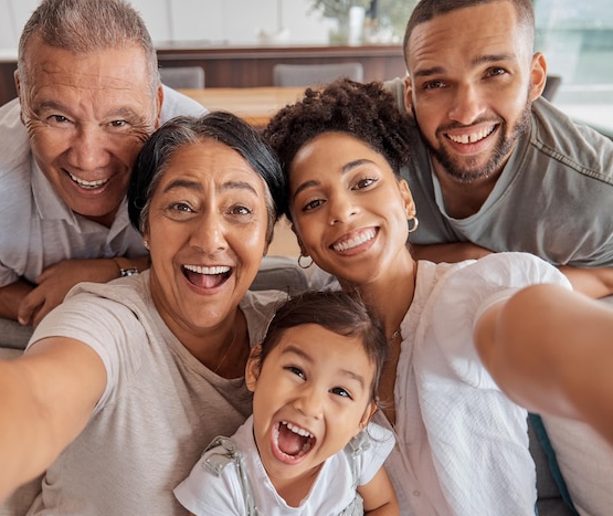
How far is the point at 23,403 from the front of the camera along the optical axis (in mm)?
608

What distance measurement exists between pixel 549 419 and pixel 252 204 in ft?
3.21

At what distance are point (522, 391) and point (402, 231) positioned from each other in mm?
615

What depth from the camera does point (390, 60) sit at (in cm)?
518

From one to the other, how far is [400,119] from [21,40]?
1.00 metres

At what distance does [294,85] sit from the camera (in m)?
4.51

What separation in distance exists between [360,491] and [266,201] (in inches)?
26.3

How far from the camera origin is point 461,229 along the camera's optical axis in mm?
1653

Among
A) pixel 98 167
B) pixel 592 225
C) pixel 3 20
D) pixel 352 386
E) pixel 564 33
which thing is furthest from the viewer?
pixel 3 20

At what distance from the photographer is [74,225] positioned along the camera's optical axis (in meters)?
1.38

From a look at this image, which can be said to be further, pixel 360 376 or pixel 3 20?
pixel 3 20

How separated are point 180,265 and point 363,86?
31.2 inches

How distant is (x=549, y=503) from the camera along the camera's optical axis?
1.41 meters

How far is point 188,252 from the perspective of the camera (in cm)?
104

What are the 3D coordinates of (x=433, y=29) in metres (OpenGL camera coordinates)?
(0.35, 0.64, -1.45)

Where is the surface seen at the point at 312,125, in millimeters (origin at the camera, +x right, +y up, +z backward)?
(14, 333, -1289)

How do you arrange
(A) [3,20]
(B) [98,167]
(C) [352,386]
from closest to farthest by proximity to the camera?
1. (C) [352,386]
2. (B) [98,167]
3. (A) [3,20]

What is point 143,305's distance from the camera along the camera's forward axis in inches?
41.5

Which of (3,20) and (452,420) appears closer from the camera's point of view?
(452,420)

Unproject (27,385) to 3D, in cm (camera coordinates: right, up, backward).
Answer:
(-36, -16, -64)

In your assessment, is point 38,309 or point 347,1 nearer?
point 38,309

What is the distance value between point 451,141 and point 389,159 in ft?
0.83

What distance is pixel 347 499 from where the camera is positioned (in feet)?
3.42
